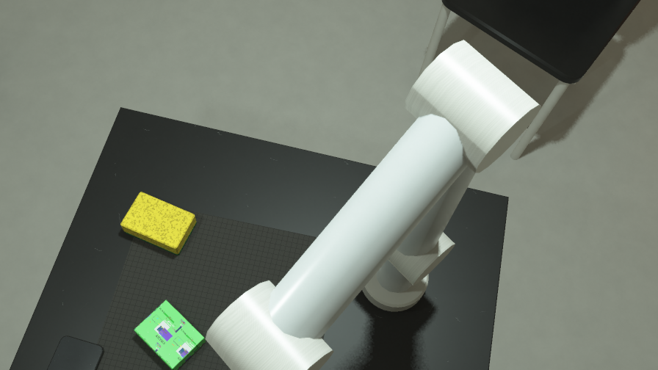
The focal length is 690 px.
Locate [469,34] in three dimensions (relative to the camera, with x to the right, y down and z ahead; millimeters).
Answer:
(490, -526, 2401)

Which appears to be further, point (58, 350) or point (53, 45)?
point (53, 45)

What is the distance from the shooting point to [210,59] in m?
2.273

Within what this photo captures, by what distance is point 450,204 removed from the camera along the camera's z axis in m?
0.829

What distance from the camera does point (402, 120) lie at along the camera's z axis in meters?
2.228

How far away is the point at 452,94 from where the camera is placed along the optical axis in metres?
0.642

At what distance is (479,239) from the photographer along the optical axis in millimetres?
1269

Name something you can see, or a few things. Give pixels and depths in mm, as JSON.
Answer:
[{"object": "sponge", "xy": [158, 223], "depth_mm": 1195}, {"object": "box", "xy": [170, 335], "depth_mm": 1122}]

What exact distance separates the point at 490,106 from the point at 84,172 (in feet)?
5.517

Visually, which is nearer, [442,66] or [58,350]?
[442,66]

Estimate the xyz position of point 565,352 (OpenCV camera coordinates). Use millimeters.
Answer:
(663, 471, 1935)

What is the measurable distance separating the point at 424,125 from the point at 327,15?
5.939ft

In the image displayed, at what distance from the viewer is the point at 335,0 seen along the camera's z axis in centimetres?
242.2

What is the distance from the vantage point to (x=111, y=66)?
2.234m

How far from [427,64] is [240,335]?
1.600 meters

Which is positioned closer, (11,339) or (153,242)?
(153,242)

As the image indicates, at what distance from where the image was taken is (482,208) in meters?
1.298

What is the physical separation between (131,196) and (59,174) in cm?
91.8
